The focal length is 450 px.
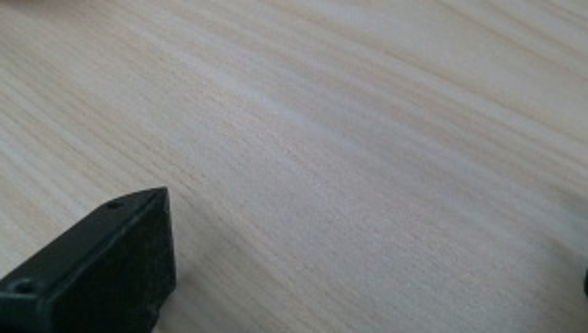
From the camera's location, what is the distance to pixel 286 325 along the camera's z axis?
94mm

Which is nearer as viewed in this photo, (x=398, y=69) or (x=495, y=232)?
(x=495, y=232)

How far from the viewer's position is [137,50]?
0.443ft

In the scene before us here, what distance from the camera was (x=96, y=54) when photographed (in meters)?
0.135

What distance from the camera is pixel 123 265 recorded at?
69 millimetres

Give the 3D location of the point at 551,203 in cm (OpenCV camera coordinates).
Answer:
(6.2, 0.9, 10.2)

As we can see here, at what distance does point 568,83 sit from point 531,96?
0.039 ft

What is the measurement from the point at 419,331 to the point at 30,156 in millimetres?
104

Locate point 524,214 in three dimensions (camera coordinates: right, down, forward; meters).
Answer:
(0.054, 0.011, 0.101)

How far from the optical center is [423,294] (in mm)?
95

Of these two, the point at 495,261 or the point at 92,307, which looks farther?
the point at 495,261

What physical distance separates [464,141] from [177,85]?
0.079 m

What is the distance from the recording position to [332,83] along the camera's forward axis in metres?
0.124

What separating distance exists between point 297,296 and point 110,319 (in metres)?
0.041

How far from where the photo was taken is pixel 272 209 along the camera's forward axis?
4.22 inches

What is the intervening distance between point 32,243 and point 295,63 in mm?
79

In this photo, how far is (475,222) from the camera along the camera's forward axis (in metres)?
0.101

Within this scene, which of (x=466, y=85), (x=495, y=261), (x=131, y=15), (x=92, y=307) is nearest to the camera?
(x=92, y=307)

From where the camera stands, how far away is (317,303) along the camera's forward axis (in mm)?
96

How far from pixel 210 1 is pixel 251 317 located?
0.318 feet

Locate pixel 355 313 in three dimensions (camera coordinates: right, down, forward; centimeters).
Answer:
(1.3, 3.1, 9.4)

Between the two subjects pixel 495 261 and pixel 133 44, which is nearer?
pixel 495 261

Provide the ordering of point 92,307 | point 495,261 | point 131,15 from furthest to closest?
point 131,15 → point 495,261 → point 92,307
